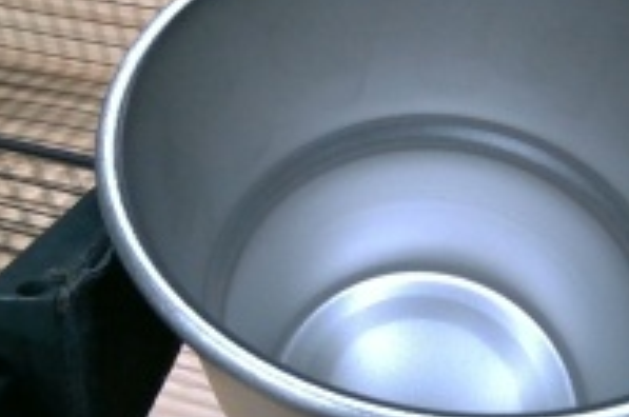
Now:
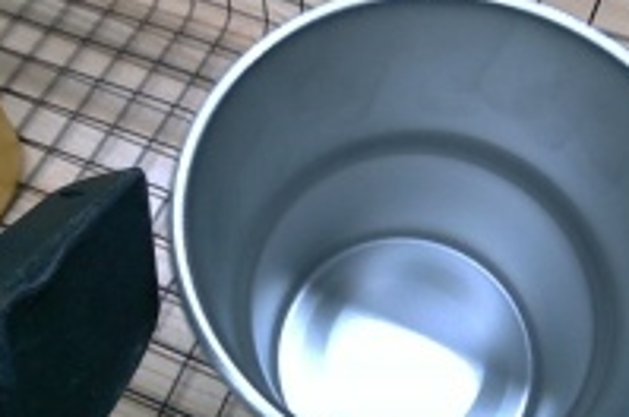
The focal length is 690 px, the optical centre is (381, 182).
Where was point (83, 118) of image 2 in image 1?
[19, 118]
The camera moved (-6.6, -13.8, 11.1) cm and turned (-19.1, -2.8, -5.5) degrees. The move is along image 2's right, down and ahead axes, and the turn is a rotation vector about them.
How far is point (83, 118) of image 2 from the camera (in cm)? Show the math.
Match in image 1: (19, 118)
Lens distortion: small
Without the rotation = (19, 118) rotated by (19.1, 2.8, 5.5) degrees = (47, -163)
Parallax in y = -163 - 118 = -281 px
Pixels from centre = -163 - 182 = -345 px
Depth = (focal length * move down - pixels from centre * move ahead) / parallax = (690 * (-13.8) - (-345) * 11.1) / (-281) = (-9522 - (-3829.5)) / (-281) = -5692.5 / (-281) = 20.3 cm
